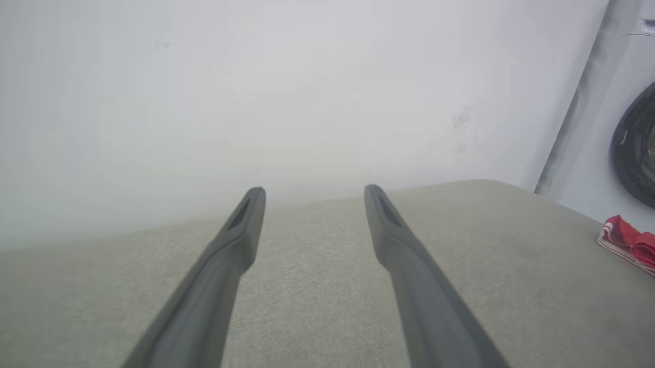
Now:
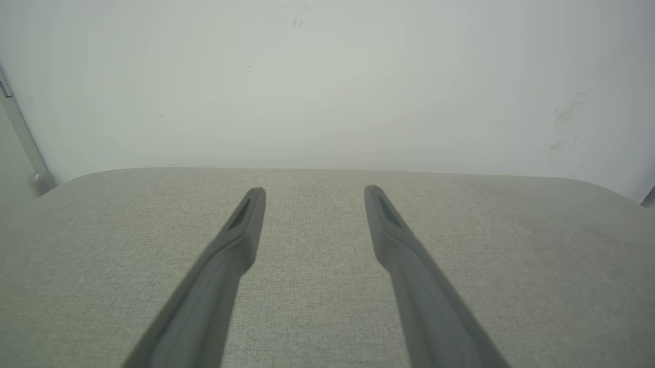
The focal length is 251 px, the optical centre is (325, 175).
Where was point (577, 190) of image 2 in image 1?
[486, 194]
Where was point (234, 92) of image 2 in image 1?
[88, 138]
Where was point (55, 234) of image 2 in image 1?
out of view
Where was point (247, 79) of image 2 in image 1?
[104, 120]
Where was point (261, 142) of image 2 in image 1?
[140, 194]
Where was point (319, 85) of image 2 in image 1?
[203, 117]
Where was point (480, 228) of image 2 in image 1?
hidden
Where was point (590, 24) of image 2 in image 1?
[470, 33]
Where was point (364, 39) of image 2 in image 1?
[248, 61]
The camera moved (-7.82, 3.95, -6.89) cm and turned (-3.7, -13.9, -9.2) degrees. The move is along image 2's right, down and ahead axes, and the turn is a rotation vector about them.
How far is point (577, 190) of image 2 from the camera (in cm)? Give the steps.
In image 1: (486, 194)
Lens distortion: too large to triangulate
Depth: about 48.8 cm
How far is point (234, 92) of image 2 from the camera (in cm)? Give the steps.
In image 1: (88, 138)
Lens distortion: too large to triangulate
Depth: about 58.7 cm
